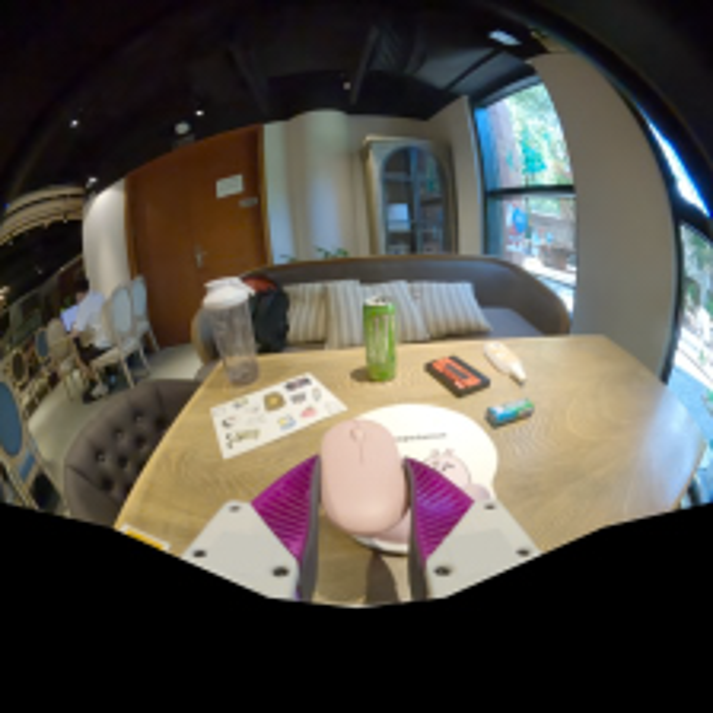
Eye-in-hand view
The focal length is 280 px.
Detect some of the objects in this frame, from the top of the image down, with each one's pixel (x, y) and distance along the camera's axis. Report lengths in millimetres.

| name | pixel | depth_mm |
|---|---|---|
| glass door cabinet | [409, 183] | 2275 |
| clear plastic bottle | [227, 300] | 458 |
| striped pillow | [345, 300] | 1289 |
| black backpack | [268, 307] | 1336 |
| striped pillow | [447, 310] | 1268 |
| green drink can | [377, 313] | 461 |
| striped pillow | [307, 323] | 1326 |
| black and orange cassette | [459, 377] | 486 |
| blue green battery | [501, 415] | 370 |
| sticker sheet | [243, 424] | 423 |
| round white mouse pad | [453, 444] | 352 |

